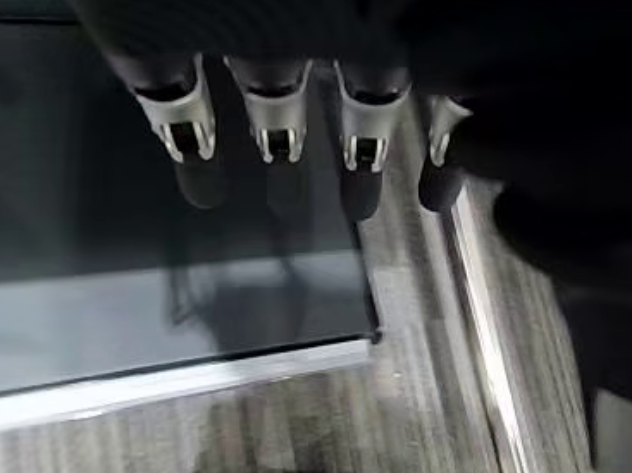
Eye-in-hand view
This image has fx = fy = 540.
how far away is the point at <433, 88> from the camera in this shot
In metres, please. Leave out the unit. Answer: 0.075
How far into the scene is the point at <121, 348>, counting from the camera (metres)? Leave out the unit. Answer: 0.455
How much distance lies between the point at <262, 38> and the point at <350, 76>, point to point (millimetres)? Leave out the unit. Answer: 75
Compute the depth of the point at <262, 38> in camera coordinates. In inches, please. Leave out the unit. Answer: 3.6
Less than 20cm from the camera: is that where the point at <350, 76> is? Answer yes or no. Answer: yes
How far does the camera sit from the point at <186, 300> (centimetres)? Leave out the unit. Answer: 48.3
